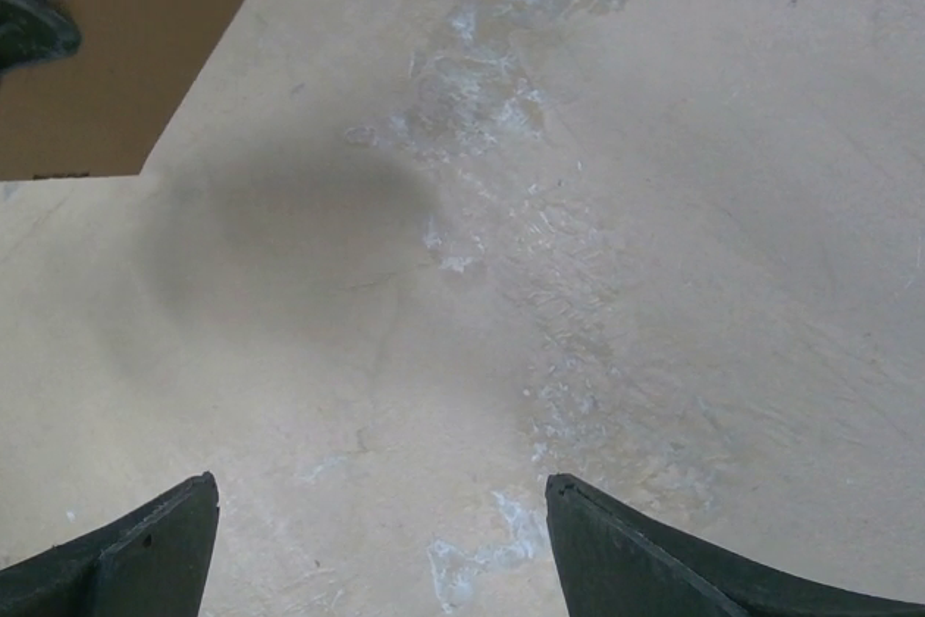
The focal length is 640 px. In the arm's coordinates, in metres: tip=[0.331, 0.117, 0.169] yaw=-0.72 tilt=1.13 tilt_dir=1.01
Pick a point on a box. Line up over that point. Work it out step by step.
Box: at (69, 119)
Where the gripper would land: (492, 558)
Gap right in the picture ≈ -0.162 m
Gap up in the picture ≈ 0.188 m
Picture right, in the arm's axes = (cos(yaw), sin(yaw)) = (cos(-0.72), sin(-0.72)) = (0.752, -0.659)
Picture up, in the arm's axes = (-sin(yaw), cos(yaw)) = (0.659, 0.752)
Move = gap right * picture right + gap up * picture up = -0.162 * (0.752, -0.659) + 0.188 * (0.659, 0.752) = (0.002, 0.248) m
Target = tip + move = (0.331, 0.117) + (0.002, 0.248) = (0.333, 0.365) m
Distance to move = sqrt(0.002^2 + 0.248^2) = 0.248 m
Lined up before moving (within 0.02 m)? 0.248 >= 0.02, so no
